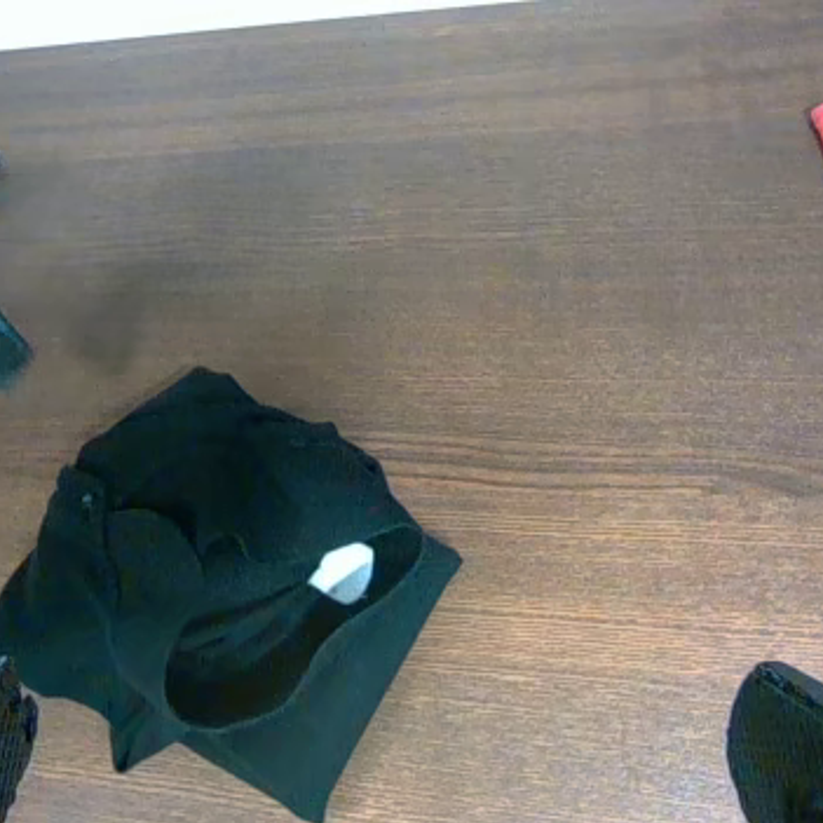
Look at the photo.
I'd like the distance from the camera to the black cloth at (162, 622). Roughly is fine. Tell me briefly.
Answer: Roughly 0.34 m from the viewpoint.
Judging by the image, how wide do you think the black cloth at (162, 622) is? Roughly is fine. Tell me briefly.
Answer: Close to 0.20 m.
